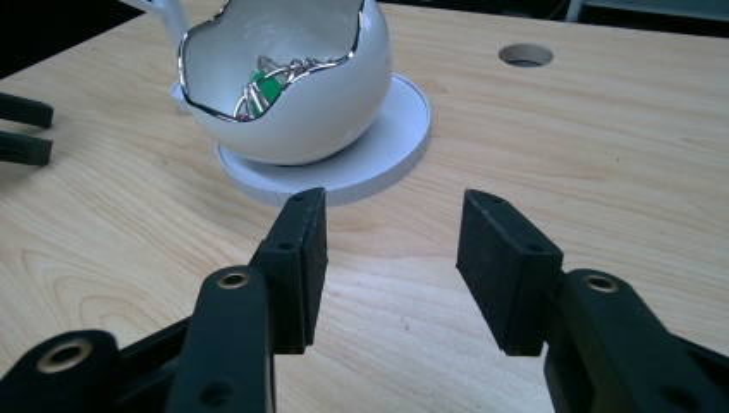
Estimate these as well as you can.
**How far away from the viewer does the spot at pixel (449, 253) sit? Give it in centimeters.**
About 21 centimeters

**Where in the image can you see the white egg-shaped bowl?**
(284, 88)

